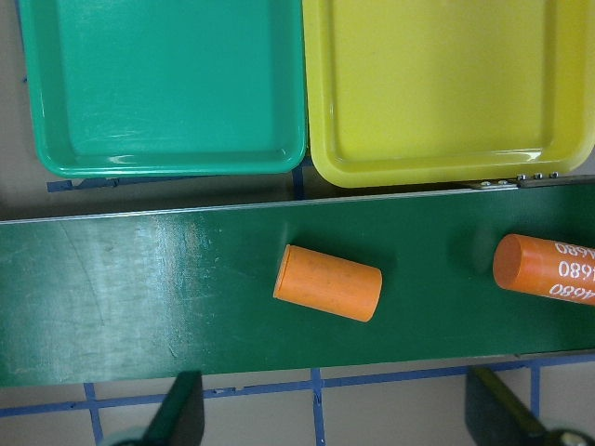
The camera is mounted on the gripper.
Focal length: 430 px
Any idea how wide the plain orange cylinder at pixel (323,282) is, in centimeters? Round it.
~5 centimeters
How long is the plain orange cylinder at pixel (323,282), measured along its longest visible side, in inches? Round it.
~3 inches
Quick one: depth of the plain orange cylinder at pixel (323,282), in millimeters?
~349 millimeters
